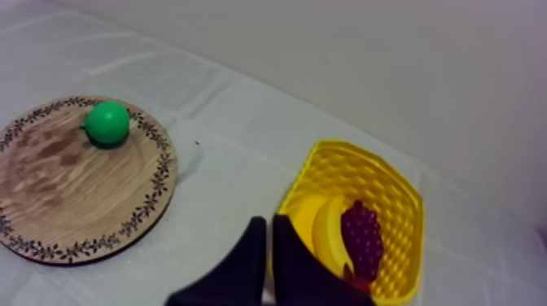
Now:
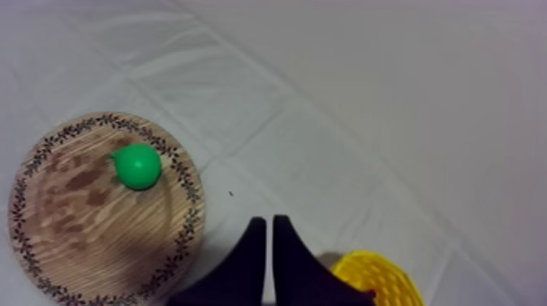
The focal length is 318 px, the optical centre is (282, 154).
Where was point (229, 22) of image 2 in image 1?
[168, 30]
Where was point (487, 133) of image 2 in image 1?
[405, 52]
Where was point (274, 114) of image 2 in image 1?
[220, 87]
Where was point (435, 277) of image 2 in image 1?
hidden
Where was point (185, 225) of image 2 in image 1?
[159, 167]
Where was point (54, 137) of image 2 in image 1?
[25, 118]
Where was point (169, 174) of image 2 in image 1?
[137, 132]
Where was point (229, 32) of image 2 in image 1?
[169, 39]
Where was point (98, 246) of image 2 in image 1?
[73, 199]
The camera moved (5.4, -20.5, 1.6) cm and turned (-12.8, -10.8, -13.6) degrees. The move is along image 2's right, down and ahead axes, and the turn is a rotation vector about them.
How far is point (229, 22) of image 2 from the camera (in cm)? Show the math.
Same point in image 1: (168, 30)
Lens distortion: too large to triangulate
Depth by eye: about 58.9 cm
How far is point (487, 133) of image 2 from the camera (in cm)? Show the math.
Same point in image 1: (405, 52)
Lens distortion: too large to triangulate
Depth by eye: about 43.7 cm
